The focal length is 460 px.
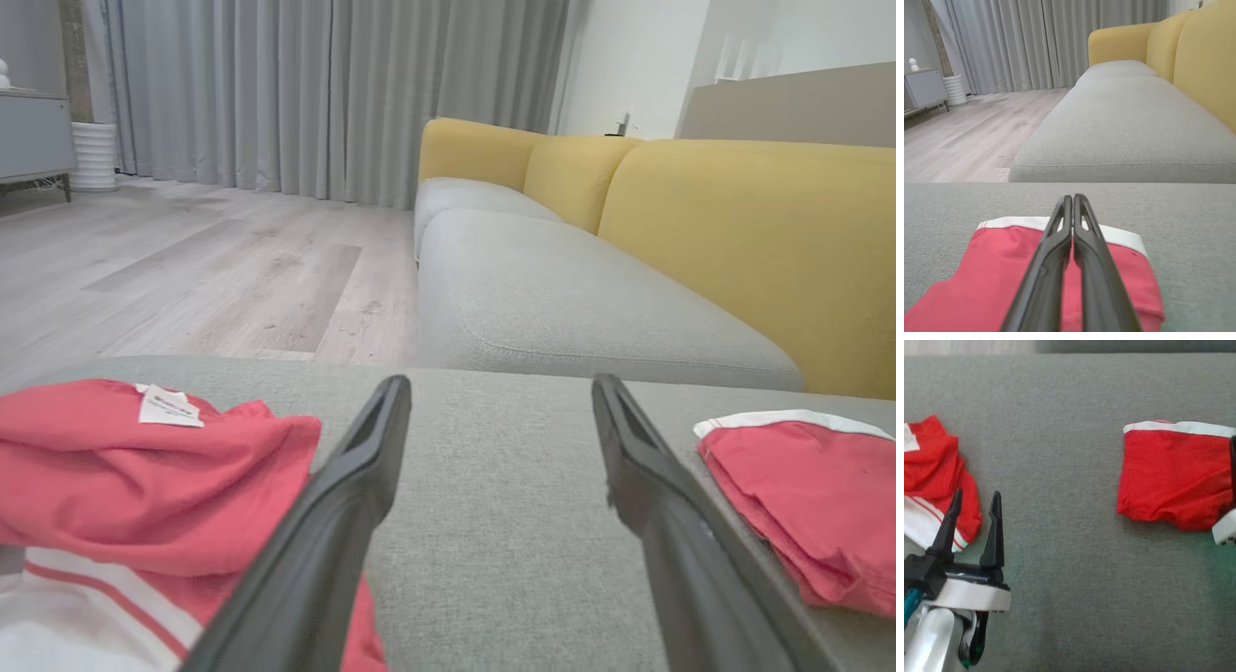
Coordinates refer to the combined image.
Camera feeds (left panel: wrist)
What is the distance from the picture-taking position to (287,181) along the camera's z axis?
344.9cm

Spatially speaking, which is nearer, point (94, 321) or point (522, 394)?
point (522, 394)

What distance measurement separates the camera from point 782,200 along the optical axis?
0.78m

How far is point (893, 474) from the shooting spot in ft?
0.81

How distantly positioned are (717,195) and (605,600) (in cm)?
103.1

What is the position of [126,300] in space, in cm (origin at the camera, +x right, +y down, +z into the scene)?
(-92.2, -10.2, 140.6)

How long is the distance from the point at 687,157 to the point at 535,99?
8.390 feet

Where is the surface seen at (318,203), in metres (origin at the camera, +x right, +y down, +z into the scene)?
(-0.872, -0.895, 3.253)

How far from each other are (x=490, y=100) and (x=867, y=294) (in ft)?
10.52

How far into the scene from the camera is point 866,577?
16.8cm

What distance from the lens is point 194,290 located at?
5.008 ft

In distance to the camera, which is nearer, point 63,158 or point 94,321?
point 94,321

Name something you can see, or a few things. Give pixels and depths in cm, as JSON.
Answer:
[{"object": "yellow sofa backrest", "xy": [837, 252], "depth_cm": 65.1}]

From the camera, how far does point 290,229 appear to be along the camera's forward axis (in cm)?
248.1

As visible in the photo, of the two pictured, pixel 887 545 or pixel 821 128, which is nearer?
pixel 887 545

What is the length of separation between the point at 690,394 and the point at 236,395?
0.39 meters

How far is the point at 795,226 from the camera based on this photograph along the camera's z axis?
73.9 cm

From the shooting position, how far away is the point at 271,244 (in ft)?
7.05
